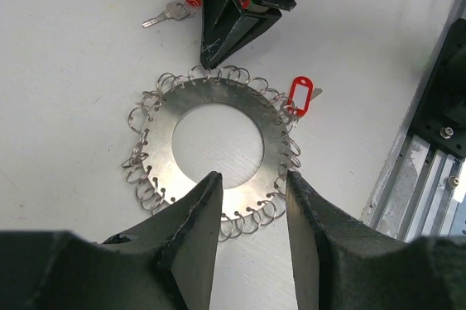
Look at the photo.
width of the red-tagged key at pixel (x=301, y=89)? Answer in a sentence. Answer: I'd say 0.023m.
What's the distance to the red-tagged key at pixel (x=301, y=89) from the camera position? Answer in a sentence. Answer: It's about 0.348m away.
What's the depth to the silver key at pixel (x=176, y=11)? Tell me briefly. Answer: About 0.351m from the camera.
